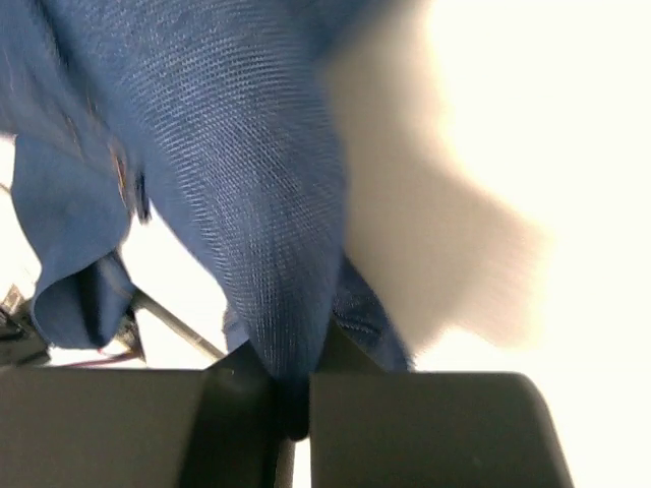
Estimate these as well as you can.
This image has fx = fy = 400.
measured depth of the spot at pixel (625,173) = 11.5 centimeters
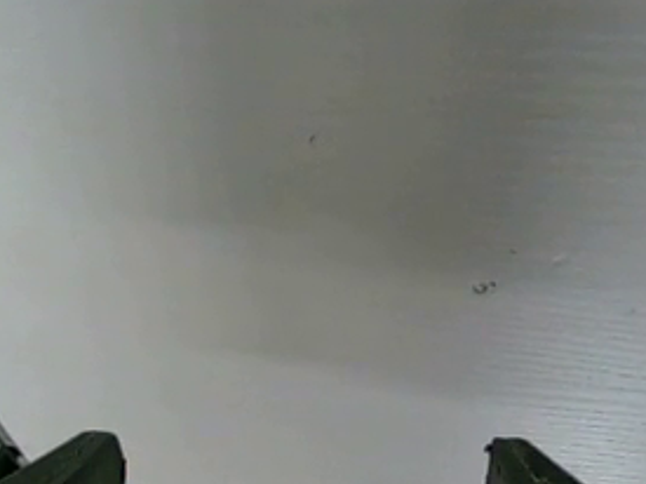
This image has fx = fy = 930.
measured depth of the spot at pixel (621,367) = 19.6 centimeters
